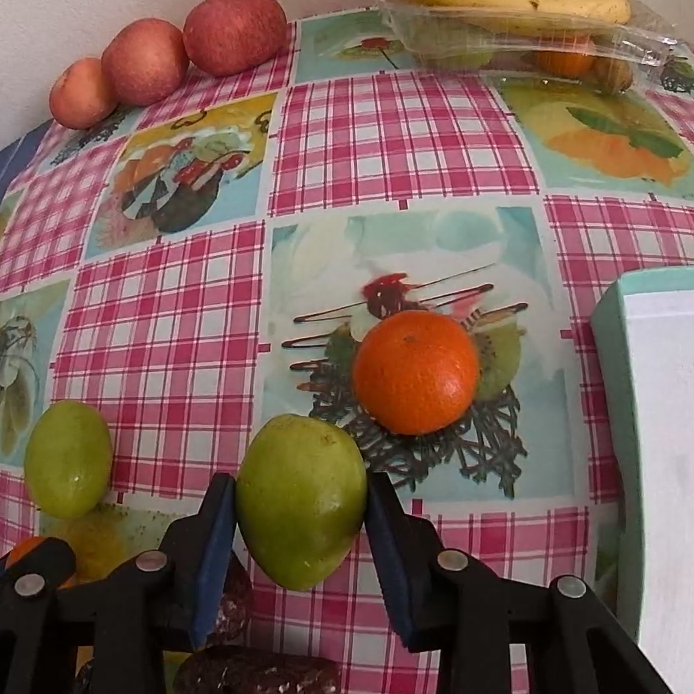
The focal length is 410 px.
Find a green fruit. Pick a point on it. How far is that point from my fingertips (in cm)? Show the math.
Where the fingertips would meet: at (299, 492), depth ≈ 12.9 cm
Green fruit: at (299, 497), depth ≈ 9.8 cm
Ahead = object depth - fingertip depth = 9.8 - 12.9 = -3.1 cm
Right of the fingertips ≈ 0.0 cm
Down from the fingertips ≈ -0.7 cm
Straight-line distance = √(ahead² + right² + down²) = √((-3.1)² + 0.0² + (-0.7)²) = 3.2 cm
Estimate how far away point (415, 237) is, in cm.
15.4
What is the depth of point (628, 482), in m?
0.090
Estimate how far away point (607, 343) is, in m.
0.105
